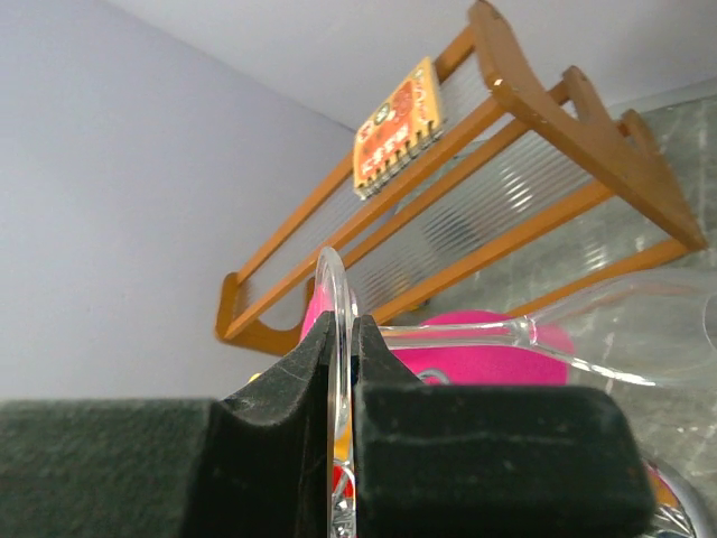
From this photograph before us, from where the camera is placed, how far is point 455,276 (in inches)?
18.02

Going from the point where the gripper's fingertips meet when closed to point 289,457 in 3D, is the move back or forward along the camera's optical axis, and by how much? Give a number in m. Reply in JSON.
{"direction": "back", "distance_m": 0.100}

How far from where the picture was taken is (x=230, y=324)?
0.60m

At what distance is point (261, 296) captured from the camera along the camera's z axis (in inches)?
20.88

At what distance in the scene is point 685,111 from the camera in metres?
0.48

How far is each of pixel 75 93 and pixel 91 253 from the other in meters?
0.24

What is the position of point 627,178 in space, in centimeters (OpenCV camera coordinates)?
(20.6, -6.9, 34.4)

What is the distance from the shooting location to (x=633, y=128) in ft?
1.56

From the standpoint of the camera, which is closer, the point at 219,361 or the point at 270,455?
the point at 270,455

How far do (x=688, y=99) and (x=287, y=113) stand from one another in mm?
608

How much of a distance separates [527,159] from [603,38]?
0.17m

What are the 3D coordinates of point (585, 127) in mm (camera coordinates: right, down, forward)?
(168, -106, 335)

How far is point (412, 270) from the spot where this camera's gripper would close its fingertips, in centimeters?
39.4

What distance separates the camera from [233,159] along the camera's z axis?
0.77m

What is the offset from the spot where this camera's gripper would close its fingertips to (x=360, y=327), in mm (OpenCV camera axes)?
(1, 0, -26)

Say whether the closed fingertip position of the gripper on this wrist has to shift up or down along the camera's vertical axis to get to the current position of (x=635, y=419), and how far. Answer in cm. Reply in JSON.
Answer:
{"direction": "down", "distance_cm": 13.1}

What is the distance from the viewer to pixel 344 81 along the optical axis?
0.71 metres

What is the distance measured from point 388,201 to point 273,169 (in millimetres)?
499

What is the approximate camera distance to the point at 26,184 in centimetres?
62.4

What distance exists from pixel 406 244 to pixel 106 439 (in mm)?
544

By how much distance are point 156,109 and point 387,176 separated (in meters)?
0.52

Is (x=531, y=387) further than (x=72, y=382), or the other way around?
(x=72, y=382)

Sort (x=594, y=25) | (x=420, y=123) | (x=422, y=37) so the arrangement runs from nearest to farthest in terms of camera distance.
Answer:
1. (x=420, y=123)
2. (x=594, y=25)
3. (x=422, y=37)

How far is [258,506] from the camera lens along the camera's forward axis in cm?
4.3

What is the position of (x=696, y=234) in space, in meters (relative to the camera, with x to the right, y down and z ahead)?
(0.307, -0.029, 0.406)

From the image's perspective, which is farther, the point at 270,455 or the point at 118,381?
the point at 118,381

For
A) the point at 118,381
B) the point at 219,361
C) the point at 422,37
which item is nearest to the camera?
the point at 422,37
